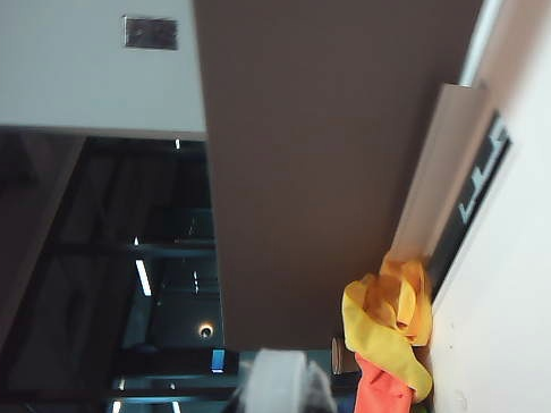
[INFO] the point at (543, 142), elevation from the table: 0.000 m
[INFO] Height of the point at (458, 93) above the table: 0.034 m
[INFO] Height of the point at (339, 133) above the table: 0.161 m
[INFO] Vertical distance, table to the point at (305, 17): 0.218 m
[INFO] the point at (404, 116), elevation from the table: 0.077 m
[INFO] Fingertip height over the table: 0.255 m
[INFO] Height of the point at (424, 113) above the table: 0.051 m
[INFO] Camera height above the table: 0.260 m
